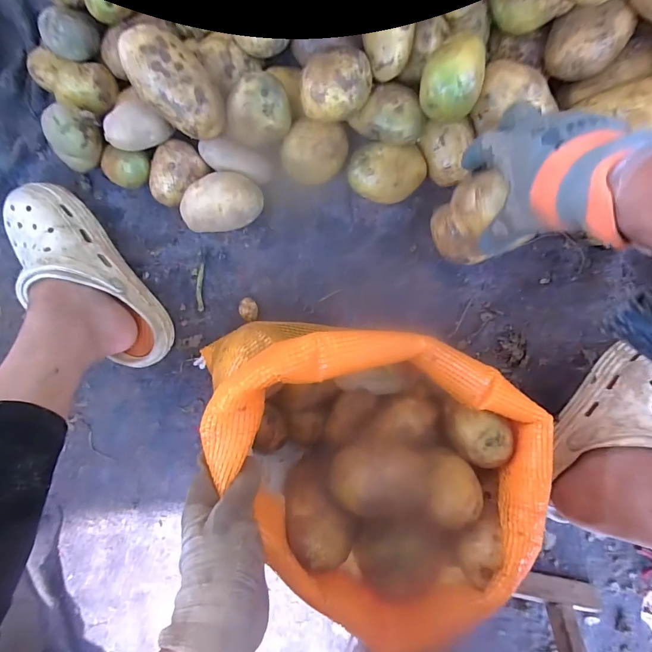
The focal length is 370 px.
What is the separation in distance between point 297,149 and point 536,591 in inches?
23.85

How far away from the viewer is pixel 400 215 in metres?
0.47

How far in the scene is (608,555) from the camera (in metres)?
0.46

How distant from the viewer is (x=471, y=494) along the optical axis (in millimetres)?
329

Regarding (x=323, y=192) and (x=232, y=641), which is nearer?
(x=232, y=641)

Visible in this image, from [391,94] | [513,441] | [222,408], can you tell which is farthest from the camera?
[391,94]

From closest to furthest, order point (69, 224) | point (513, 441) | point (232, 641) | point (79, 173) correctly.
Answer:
point (232, 641) → point (513, 441) → point (69, 224) → point (79, 173)

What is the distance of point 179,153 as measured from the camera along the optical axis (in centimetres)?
43.6

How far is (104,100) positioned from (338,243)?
325mm

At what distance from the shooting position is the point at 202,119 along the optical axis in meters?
0.40

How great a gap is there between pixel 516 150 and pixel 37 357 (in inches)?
18.66

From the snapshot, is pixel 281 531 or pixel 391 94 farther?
pixel 391 94

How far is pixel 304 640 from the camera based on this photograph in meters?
0.50

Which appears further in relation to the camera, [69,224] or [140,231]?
[140,231]

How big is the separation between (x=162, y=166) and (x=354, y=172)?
0.23 metres

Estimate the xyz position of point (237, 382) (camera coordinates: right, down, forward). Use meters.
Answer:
(-0.068, 0.044, 0.287)

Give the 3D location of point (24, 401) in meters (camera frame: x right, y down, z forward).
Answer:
(-0.276, 0.069, 0.339)

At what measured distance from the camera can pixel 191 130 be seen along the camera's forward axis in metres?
0.40

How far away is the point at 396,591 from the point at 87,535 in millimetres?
424

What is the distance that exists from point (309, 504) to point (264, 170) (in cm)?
38.4

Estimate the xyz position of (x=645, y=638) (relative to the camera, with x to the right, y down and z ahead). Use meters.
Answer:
(0.400, 0.391, 0.464)

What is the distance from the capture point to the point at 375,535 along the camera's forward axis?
0.37 metres

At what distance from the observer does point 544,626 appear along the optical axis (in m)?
0.47
